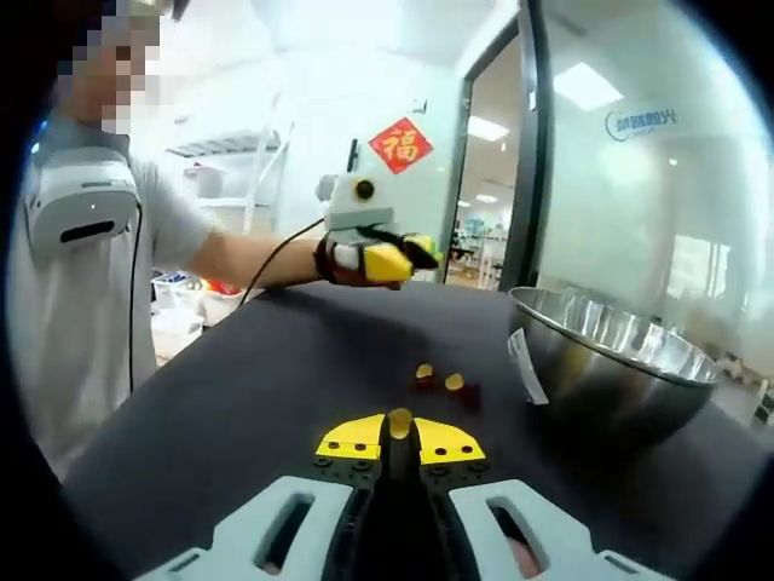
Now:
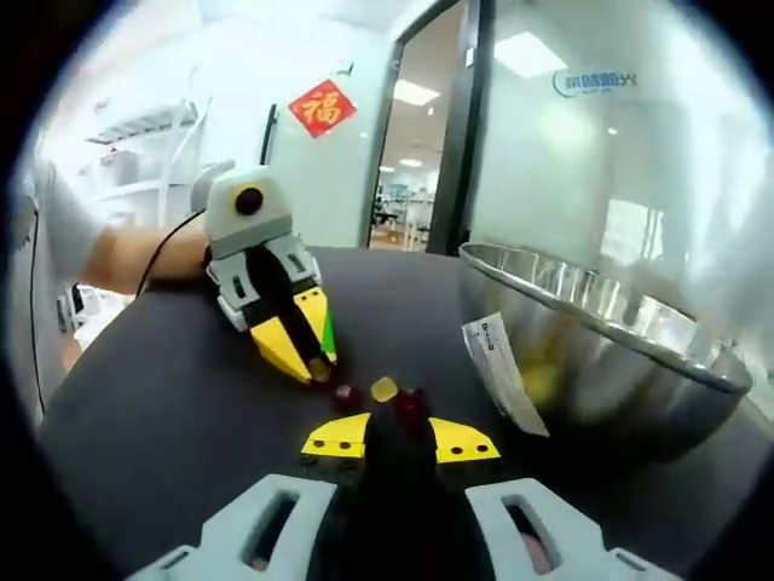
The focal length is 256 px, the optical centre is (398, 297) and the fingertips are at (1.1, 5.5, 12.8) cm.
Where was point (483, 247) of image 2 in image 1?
[526, 290]
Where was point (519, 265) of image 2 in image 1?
[551, 304]
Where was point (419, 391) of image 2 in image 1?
[476, 385]
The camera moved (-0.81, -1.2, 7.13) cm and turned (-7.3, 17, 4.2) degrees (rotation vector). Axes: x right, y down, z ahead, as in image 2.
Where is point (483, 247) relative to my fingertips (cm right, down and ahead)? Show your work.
In image 1: (526, 290)
Lens distortion: too large to triangulate
Estimated depth: about 15.4 cm
Right of the camera: about 5.4 cm
Down from the camera: about -3.1 cm
From the fingertips = (right, down, depth) - fingertips = (5.4, -3.1, 15.4) - (1.1, 5.5, 12.8) = (4.3, -8.6, 2.6) cm
Between the fingers? no
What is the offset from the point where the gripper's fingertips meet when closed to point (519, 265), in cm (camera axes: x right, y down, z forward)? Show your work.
In image 1: (551, 304)
Lens distortion: too large to triangulate
Estimated depth: about 16.2 cm
Right of the camera: about 8.3 cm
Down from the camera: about -2.2 cm
From the fingertips = (right, down, depth) - fingertips = (8.3, -2.2, 16.2) - (1.1, 5.5, 12.8) = (7.2, -7.7, 3.4) cm
Between the fingers? no
